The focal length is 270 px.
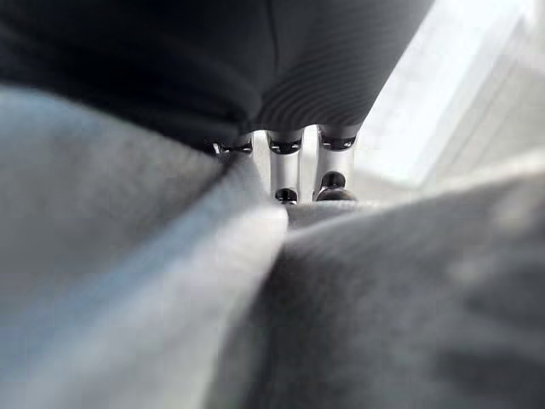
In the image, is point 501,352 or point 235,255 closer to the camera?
point 501,352

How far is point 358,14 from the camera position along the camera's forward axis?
5.8 centimetres

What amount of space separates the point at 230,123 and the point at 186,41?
0.090 feet

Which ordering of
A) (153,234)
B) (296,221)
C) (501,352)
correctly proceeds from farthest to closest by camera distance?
(296,221)
(153,234)
(501,352)

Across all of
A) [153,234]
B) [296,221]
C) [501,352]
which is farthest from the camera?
[296,221]

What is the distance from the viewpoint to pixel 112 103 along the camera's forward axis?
2.41 inches

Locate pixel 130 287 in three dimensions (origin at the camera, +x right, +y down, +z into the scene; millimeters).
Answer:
(-22, 12, 46)

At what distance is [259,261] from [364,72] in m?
0.055

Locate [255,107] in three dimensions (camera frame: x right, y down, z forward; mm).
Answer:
(-1, -31, 77)

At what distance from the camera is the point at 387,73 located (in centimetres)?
7.4

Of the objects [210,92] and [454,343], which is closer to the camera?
[454,343]

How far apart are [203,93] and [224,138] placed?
0.017m

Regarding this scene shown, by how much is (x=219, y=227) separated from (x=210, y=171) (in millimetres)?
21

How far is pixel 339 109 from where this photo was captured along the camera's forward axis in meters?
0.082

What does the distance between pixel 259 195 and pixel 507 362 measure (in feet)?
0.194

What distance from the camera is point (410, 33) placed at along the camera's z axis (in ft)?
0.197

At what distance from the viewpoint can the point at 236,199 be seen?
71 mm

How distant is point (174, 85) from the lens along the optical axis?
0.202ft

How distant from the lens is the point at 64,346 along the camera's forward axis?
1.44 inches

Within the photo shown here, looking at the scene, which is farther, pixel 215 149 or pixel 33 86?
pixel 215 149

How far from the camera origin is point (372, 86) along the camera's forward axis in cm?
7.6

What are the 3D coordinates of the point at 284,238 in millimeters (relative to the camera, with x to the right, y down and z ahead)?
(7, 5, 70)

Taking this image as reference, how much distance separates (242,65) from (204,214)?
1.36 inches
